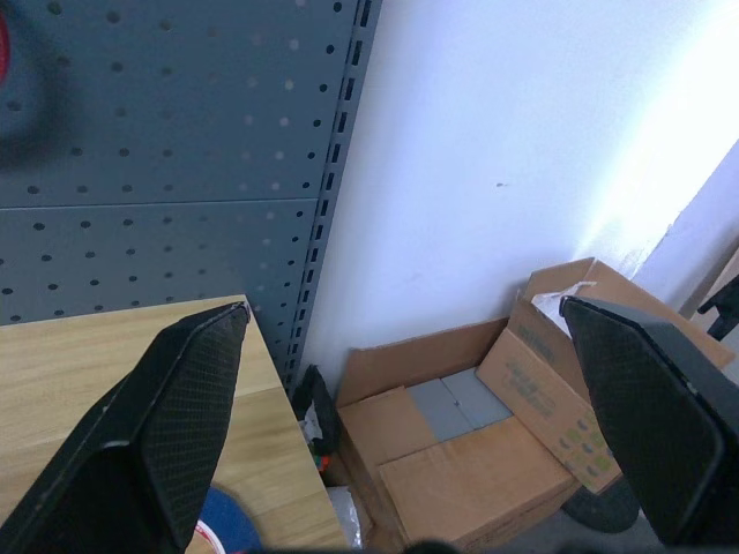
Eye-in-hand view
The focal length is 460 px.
point-to-point distance the surface at [111, 103]–the surface at [206, 323]: 23.3 cm.
measured depth of the surface at [129, 321]: 35.4 cm.
range to the surface at [614, 281]: 108.0 cm.
d_depth(the surface at [543, 292], the surface at [111, 103]): 76.4 cm.
estimated depth of the surface at [604, 203]: 91.3 cm.
the surface at [543, 292] ↔ the surface at [191, 453] distance: 104.2 cm.
the surface at [191, 453] camera depth: 7.4 cm.
the surface at [129, 321] distance from the surface at [604, 203]: 89.3 cm.
